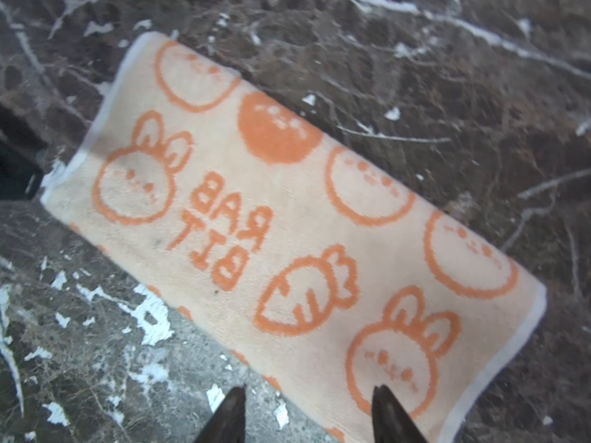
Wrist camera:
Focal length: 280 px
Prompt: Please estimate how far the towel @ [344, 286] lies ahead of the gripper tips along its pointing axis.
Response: 6.6 cm

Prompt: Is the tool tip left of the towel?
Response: Yes

